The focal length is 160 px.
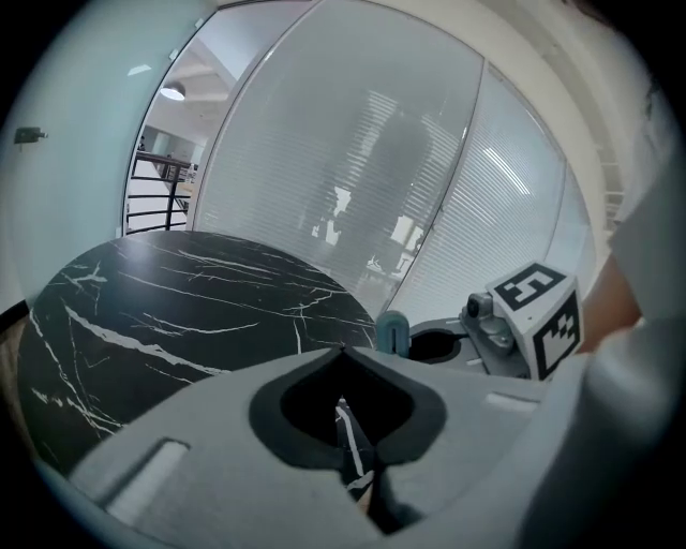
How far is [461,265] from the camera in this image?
0.783 meters

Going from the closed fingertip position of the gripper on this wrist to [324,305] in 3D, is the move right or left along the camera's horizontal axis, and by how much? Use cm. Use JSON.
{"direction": "left", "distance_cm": 6.1}

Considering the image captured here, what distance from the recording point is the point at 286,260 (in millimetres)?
626

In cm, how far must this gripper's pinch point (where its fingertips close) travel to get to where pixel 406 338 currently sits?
5.3

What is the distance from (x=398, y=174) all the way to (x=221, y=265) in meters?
0.754

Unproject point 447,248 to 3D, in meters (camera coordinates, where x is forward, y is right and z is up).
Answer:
(0.749, 0.543, 0.127)

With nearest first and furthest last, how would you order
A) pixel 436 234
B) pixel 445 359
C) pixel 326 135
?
pixel 445 359 → pixel 326 135 → pixel 436 234

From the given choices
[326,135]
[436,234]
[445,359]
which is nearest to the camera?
[445,359]

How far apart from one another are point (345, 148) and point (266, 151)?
1.136ft

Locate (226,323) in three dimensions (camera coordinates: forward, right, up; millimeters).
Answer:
(243, -205, -90)

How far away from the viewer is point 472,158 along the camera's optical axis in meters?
0.597

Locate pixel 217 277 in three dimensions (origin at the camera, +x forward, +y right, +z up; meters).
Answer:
(0.334, -0.305, -0.011)

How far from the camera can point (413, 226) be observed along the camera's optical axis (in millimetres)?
711

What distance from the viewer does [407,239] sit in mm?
731

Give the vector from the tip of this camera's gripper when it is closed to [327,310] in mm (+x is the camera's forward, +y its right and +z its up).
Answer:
(320, -50, -49)

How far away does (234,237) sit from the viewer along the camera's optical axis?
590 millimetres

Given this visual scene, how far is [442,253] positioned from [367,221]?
0.431 meters

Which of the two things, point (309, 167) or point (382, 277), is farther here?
point (382, 277)

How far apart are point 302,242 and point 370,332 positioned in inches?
19.25

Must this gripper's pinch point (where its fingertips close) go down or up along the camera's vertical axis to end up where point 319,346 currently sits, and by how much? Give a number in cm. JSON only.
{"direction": "down", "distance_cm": 9.2}

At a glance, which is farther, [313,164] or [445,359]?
[313,164]

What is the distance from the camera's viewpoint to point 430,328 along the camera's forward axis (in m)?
0.162

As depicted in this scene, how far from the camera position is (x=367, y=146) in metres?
0.586

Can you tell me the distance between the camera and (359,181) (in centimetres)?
63.6

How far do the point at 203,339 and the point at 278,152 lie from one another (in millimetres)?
733

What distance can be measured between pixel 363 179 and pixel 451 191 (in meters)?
0.444

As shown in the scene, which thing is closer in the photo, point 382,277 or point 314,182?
point 314,182
